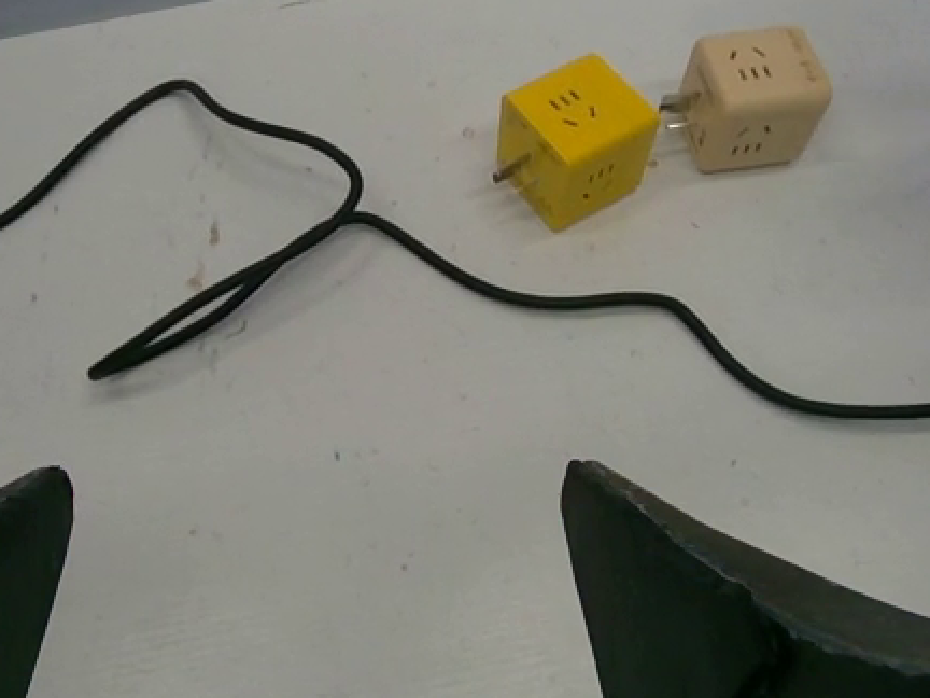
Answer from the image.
Would a gripper nudging the beige cube at (754, 89) straight to the image's vertical midline push it right or left?
left
Which direction, right or left from the camera's perspective, does the yellow cube at (578, 132) travel if someone pushes it directly toward the beige cube at (754, 89)?
right
